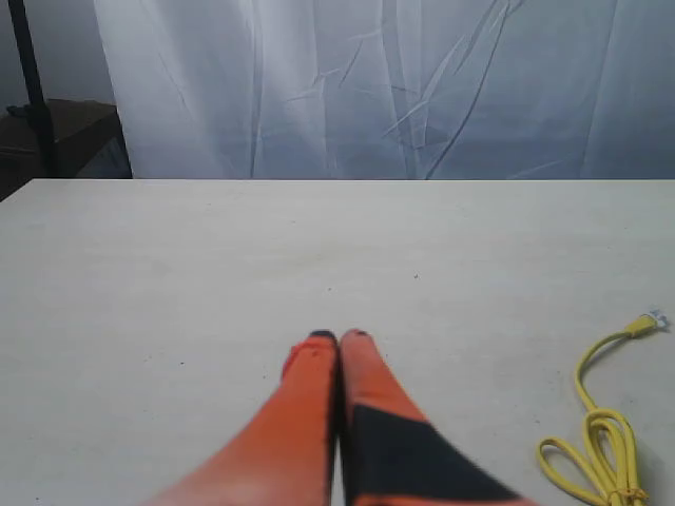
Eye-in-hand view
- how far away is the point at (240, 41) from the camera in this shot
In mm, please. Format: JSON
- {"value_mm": 718}
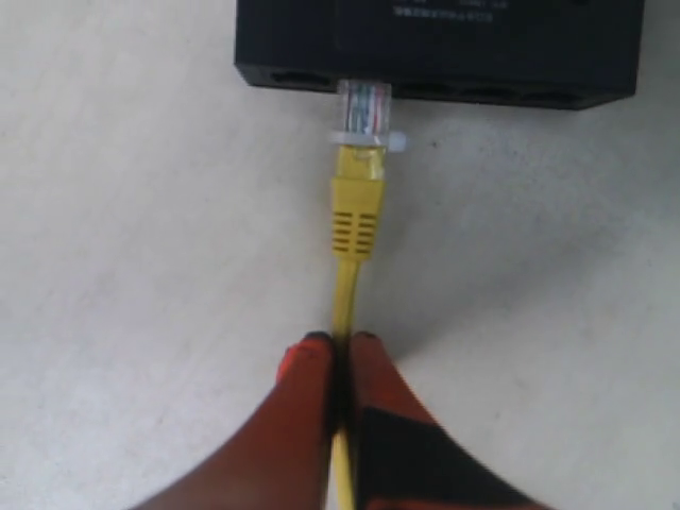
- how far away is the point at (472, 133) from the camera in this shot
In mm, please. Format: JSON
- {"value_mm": 128}
